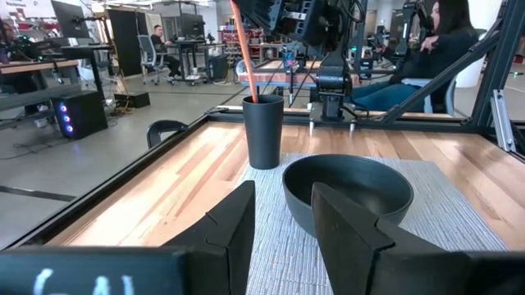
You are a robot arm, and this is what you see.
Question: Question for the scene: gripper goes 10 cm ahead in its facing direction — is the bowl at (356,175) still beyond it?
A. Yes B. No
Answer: A

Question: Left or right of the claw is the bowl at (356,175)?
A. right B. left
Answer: A

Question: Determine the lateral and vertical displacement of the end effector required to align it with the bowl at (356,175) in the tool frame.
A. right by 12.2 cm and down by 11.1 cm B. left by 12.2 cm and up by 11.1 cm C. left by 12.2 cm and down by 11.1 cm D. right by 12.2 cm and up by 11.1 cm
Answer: A

